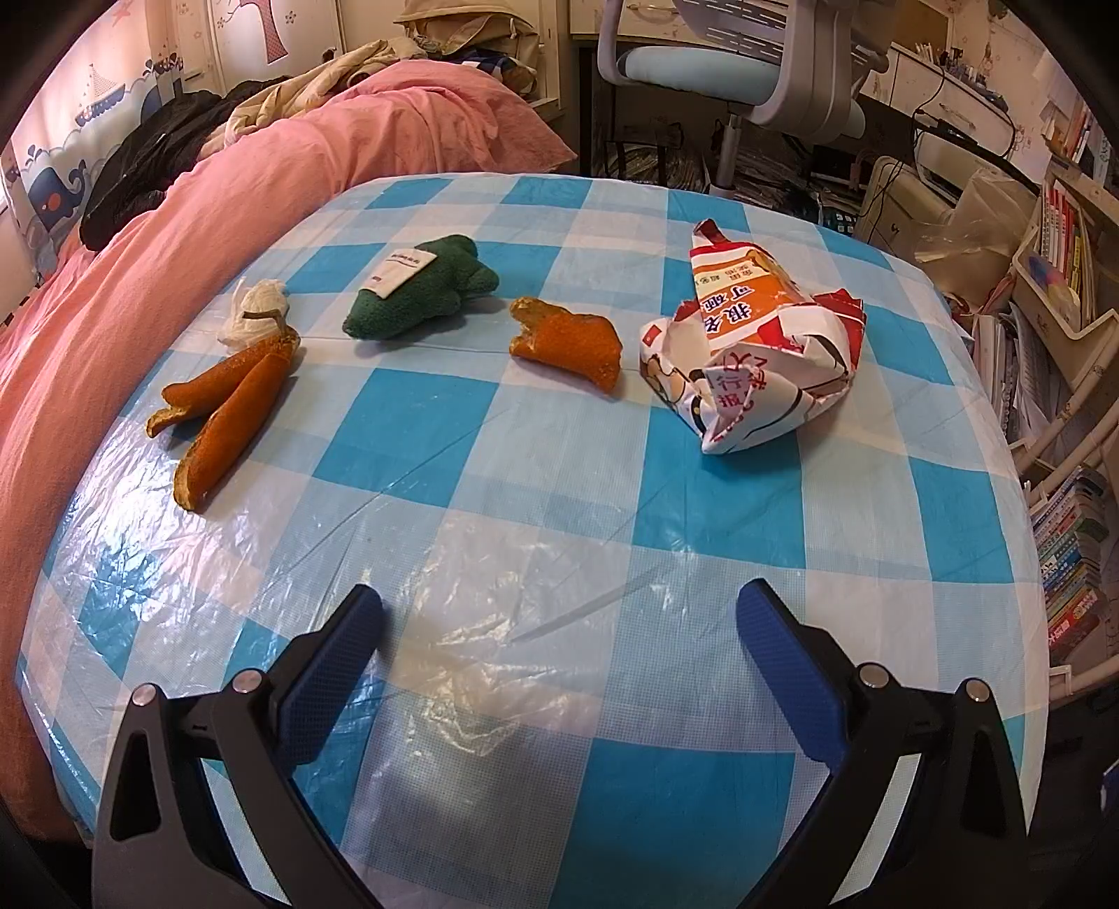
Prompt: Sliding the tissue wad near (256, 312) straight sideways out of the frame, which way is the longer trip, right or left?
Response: right

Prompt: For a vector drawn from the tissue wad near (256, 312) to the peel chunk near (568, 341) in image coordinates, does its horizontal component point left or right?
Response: right

